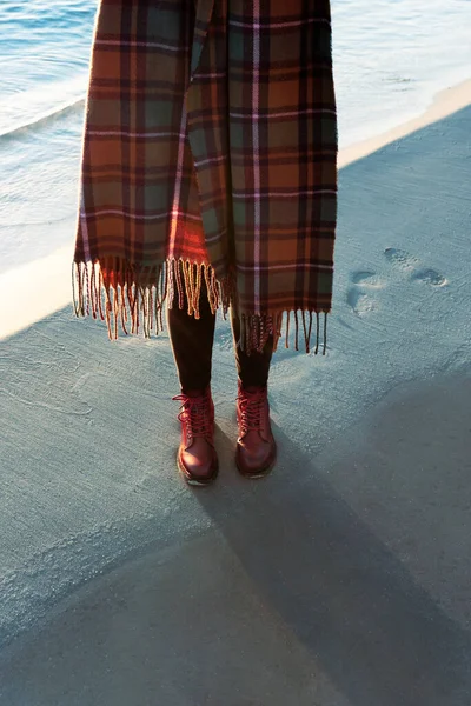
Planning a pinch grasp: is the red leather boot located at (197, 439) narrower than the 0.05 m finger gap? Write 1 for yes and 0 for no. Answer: 0
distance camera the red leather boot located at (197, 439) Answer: approx. 3.30 m
